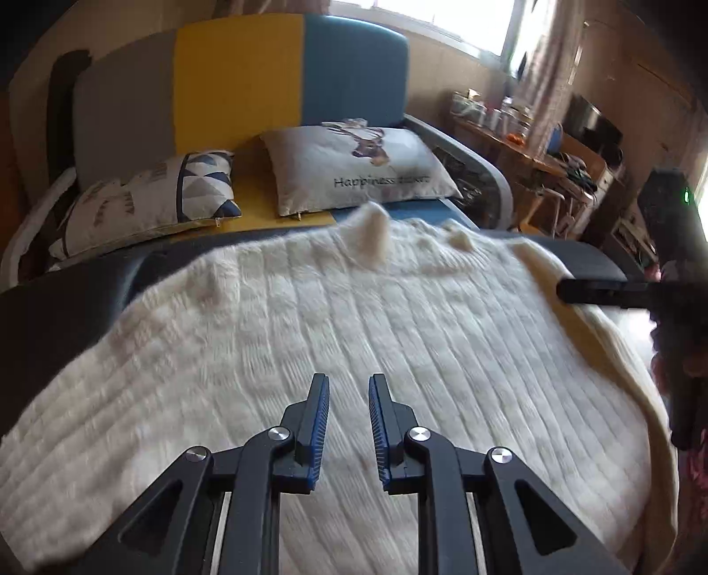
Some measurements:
distance from camera to point (x=240, y=191): 63.4 cm
range to point (x=457, y=302): 20.6 cm
range to point (x=175, y=214): 45.2 cm
